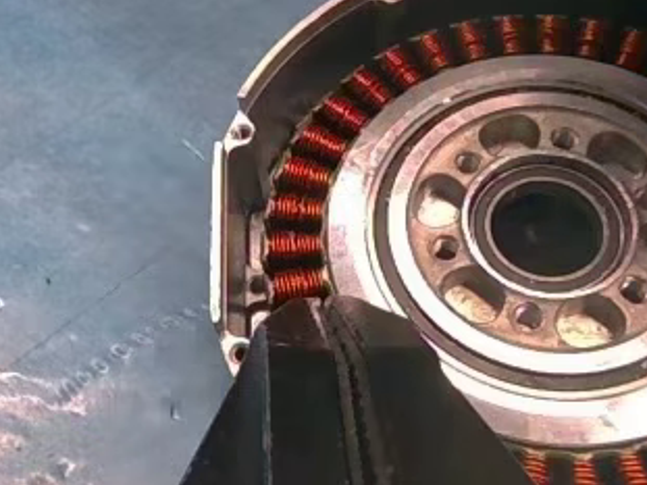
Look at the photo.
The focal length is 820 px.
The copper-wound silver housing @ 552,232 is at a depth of 12.7 cm.
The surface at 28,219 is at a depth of 14.2 cm.
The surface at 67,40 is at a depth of 16.5 cm.
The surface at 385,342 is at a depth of 8.2 cm.
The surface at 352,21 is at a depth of 13.1 cm.
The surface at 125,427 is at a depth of 12.8 cm.
